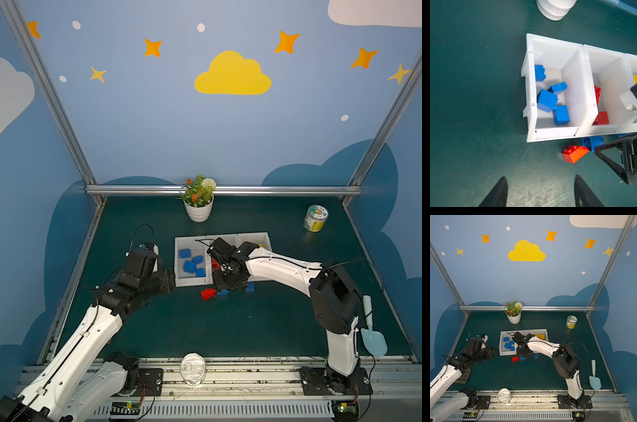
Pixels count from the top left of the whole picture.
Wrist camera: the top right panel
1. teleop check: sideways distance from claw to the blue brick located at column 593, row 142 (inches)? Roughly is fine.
right by 5
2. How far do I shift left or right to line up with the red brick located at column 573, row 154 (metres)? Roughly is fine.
right by 0.07
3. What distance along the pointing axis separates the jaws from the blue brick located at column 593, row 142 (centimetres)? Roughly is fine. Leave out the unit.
14
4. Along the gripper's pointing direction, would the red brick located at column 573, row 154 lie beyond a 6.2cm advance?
Yes
